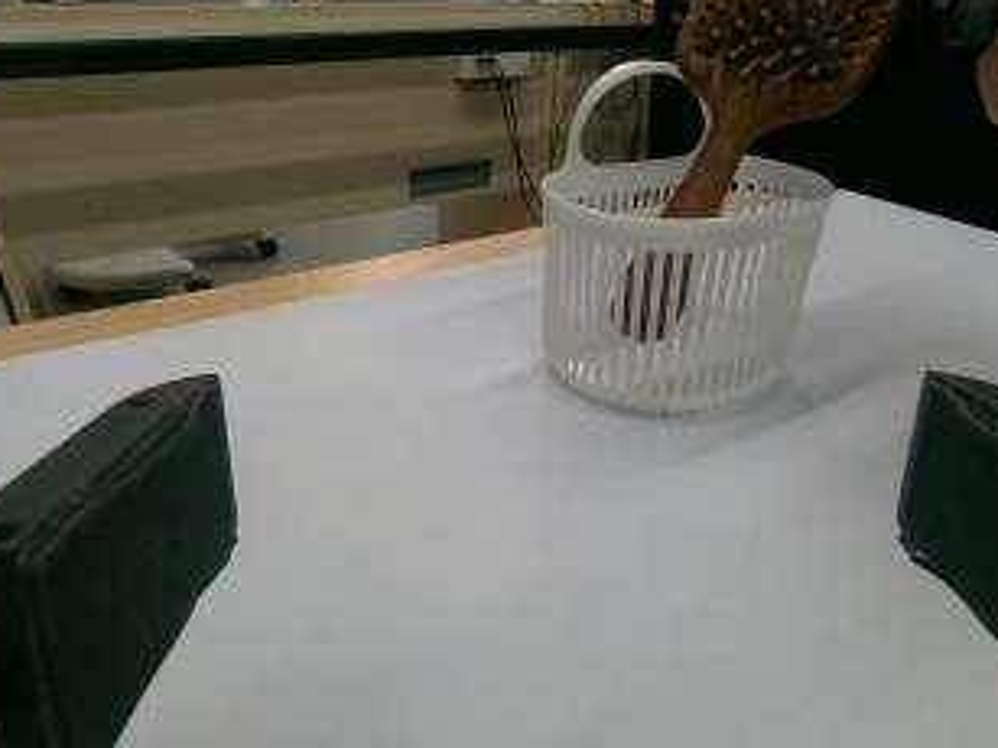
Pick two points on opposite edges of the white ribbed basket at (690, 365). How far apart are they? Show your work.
True size ≈ 12.1 cm
Edge pixels: (543, 209), (808, 277)
Size in pixels = √((808 − 543)² + (277 − 209)²) = 274 px
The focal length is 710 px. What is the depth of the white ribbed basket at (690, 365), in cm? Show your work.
Distance = focal length × true size ÷ size in pixels = 710 × 12.1 ÷ 274 = 31.4 cm
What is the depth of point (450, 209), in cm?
210.5
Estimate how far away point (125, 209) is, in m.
1.30
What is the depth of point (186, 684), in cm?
19.5
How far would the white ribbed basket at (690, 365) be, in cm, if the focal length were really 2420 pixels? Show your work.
Distance = focal length × true size ÷ size in pixels = 2420 × 12.1 ÷ 274 = 106.9 cm
